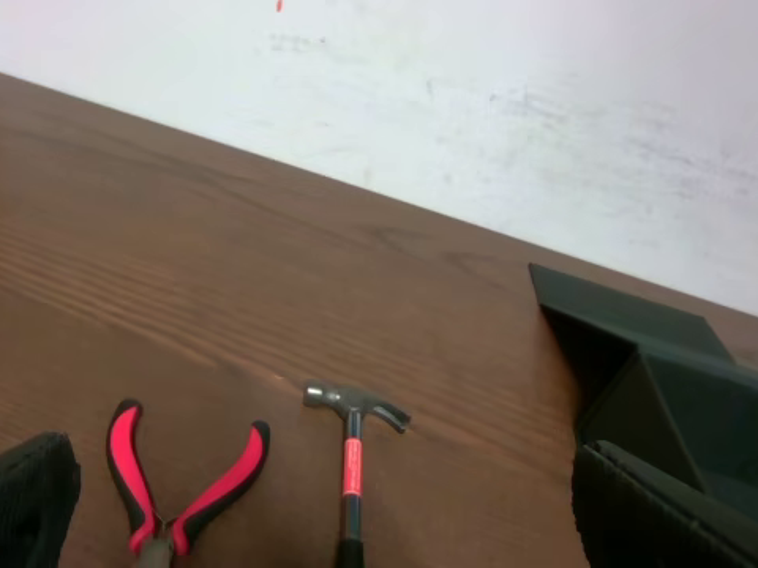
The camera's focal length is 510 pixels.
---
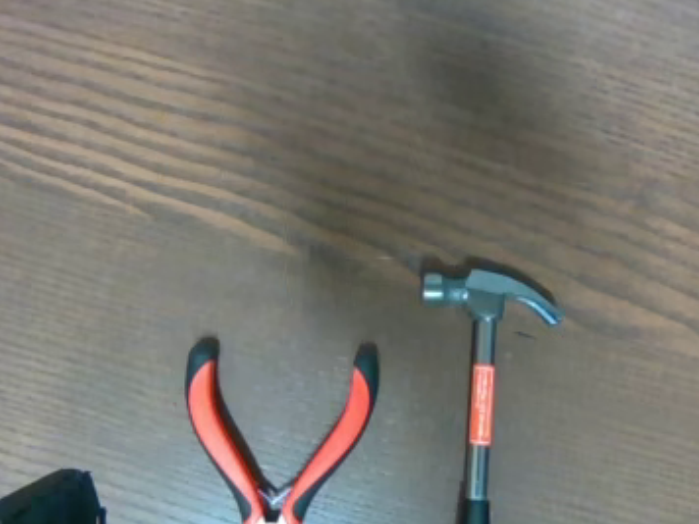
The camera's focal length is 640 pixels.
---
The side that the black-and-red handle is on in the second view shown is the right.
